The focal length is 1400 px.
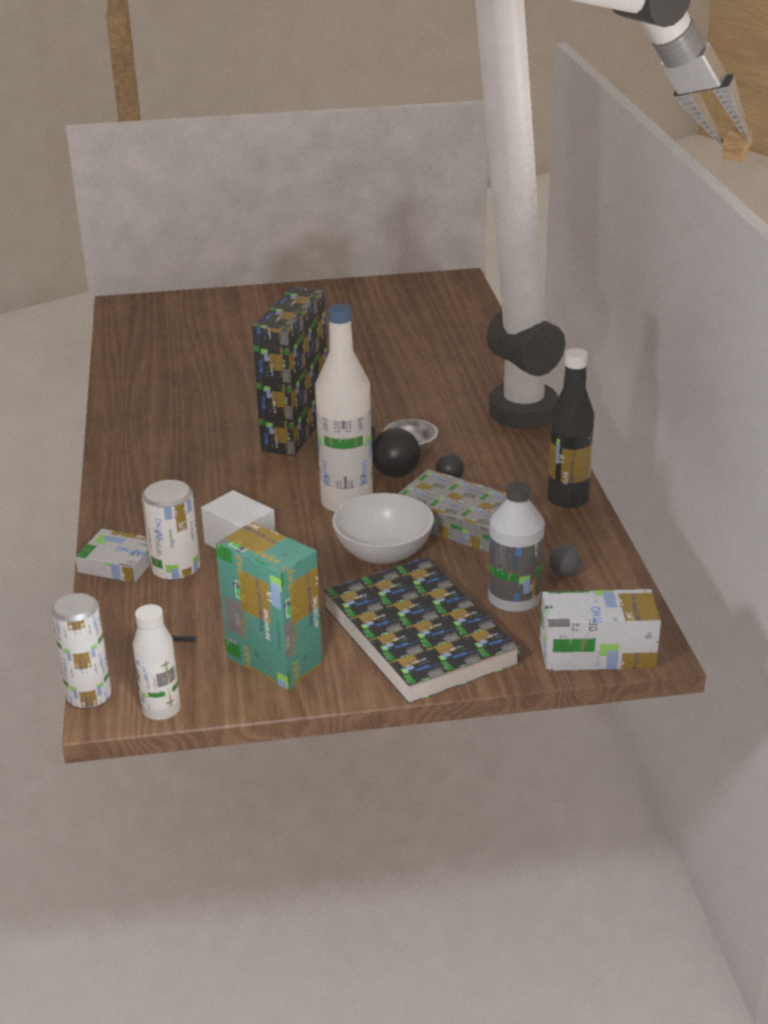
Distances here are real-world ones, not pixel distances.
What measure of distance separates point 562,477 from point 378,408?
0.42 metres

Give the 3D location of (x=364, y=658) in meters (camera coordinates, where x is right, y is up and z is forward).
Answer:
(-0.024, -0.180, 1.716)

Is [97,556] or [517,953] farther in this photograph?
[517,953]

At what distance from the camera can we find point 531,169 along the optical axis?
6.581ft

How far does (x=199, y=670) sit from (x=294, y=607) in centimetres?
16.8

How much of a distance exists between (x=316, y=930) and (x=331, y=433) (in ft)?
2.66

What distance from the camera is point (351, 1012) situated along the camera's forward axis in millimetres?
2064

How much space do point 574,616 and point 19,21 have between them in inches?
118.85

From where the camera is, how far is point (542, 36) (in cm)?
505.6

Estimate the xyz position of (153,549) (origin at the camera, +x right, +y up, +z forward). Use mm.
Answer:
(-305, -50, 1848)

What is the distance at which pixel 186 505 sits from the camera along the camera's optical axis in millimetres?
1819

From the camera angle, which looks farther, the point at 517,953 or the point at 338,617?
the point at 517,953

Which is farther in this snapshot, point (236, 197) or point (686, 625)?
point (236, 197)

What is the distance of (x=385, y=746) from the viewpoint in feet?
8.41

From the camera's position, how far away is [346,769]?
2513 millimetres

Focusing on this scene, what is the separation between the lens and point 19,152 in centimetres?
411.2

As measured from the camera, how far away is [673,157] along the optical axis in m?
2.03
